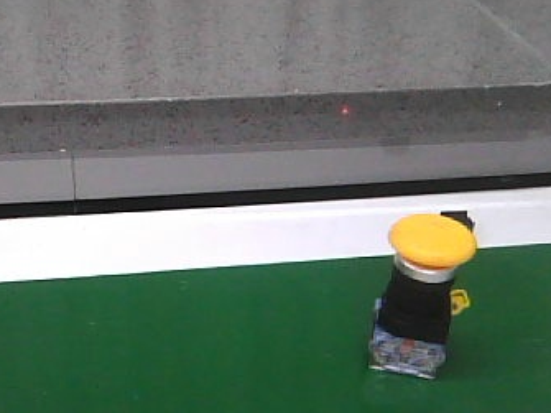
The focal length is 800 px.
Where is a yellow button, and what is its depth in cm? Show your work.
Position in the image: (430, 239)
Endpoints: (390, 241), (474, 241)
Size in the image = 474 - 390 = 84 px
Physical size ≈ 3.7 cm
Distance from the camera = focal length * physical size / size in the image = 800 * 3.7 / 84 = 35.2 cm
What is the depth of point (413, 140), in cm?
62.9
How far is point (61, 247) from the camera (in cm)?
60.7
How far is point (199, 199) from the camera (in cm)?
65.5
